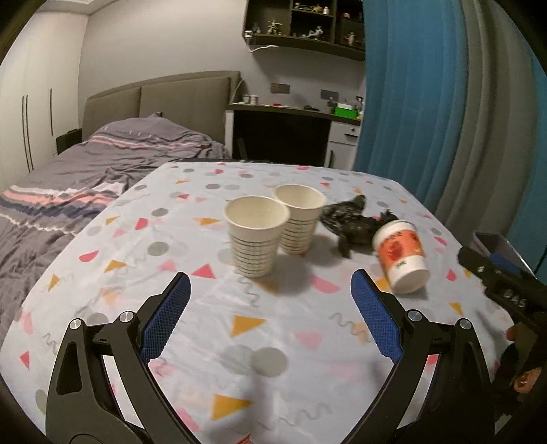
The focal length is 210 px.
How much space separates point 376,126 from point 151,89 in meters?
1.855

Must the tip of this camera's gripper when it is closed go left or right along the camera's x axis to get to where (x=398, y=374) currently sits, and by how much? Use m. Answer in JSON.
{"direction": "right", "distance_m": 0.038}

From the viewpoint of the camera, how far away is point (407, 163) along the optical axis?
0.757 meters

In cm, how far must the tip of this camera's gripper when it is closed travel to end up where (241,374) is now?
10.0

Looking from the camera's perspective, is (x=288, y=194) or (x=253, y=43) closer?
(x=288, y=194)

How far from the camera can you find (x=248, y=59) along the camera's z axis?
146.5cm

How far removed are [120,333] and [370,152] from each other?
1.363m

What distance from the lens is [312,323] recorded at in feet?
0.614

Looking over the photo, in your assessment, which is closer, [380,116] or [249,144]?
[380,116]

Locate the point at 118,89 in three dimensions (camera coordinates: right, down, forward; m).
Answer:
(-1.586, -1.328, 1.408)

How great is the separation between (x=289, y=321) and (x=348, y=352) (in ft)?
0.226

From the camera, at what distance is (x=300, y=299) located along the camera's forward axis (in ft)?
0.703

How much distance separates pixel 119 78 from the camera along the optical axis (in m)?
1.398

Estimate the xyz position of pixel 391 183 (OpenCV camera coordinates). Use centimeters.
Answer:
(40.5, -11.5, 61.0)

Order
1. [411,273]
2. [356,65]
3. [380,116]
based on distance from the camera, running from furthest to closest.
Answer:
1. [356,65]
2. [380,116]
3. [411,273]

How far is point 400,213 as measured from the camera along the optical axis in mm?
420

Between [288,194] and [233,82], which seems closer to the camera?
[288,194]

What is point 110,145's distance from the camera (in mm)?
1158

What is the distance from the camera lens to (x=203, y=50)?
1.372 metres

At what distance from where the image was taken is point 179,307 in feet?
0.301

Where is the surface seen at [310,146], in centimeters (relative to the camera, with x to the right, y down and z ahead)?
(29.3, -53.2, 146.3)

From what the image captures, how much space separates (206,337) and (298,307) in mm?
100

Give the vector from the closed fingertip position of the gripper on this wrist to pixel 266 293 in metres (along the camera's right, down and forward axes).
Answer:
(-0.005, 0.049, 0.087)

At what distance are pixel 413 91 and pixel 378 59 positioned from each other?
1.572ft

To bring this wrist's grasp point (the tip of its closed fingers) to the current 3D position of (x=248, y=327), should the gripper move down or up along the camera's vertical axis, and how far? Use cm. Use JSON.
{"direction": "down", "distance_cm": 7.1}

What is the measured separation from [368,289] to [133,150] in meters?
1.529

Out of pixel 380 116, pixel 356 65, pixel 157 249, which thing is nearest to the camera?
pixel 157 249
